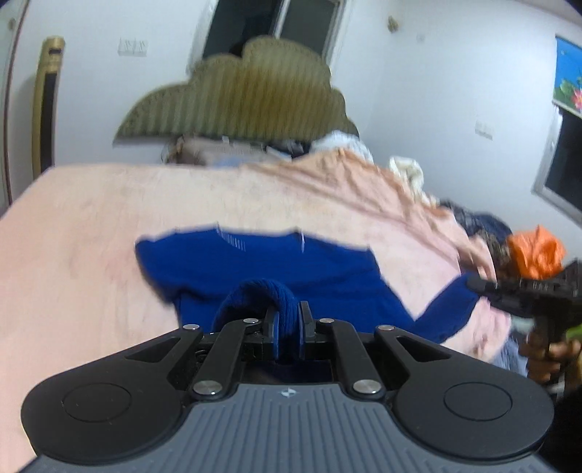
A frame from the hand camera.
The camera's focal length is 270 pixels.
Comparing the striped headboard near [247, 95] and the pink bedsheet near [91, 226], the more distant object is the striped headboard.
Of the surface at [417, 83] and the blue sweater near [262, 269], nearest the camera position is the blue sweater near [262, 269].
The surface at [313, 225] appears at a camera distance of 0.70 m.
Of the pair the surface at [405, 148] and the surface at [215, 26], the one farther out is the surface at [405, 148].
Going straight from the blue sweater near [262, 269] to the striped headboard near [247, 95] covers 1.58 m.
